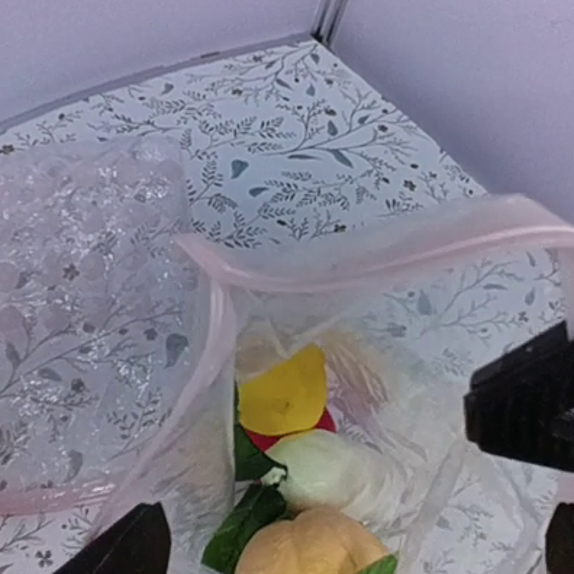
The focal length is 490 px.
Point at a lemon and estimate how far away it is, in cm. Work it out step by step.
Location: (281, 400)
Endpoints: (271, 370), (305, 429)
Apparent size = √((305 - 271)² + (429 - 370)²) = 68 px
True size ≈ 3.8 cm
Depth = focal length · true size / apparent size = 490 · 3.8 / 68 = 27.4 cm
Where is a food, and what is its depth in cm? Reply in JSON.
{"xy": [300, 558], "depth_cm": 18.8}
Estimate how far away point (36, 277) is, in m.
0.39
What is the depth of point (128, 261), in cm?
42.5
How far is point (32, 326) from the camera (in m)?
0.36
